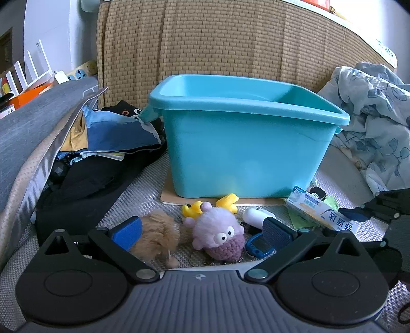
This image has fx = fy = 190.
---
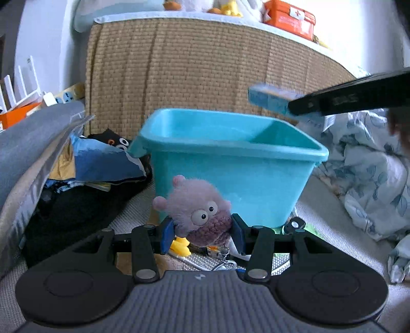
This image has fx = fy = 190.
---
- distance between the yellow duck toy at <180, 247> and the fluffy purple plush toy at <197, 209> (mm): 123
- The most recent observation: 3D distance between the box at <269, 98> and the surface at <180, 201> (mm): 168
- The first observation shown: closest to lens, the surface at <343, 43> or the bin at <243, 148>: bin at <243, 148>
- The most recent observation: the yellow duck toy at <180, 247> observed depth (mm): 237
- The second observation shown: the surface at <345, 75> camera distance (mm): 522
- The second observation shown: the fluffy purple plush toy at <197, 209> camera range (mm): 139
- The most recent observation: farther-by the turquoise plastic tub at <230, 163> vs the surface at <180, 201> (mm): 81
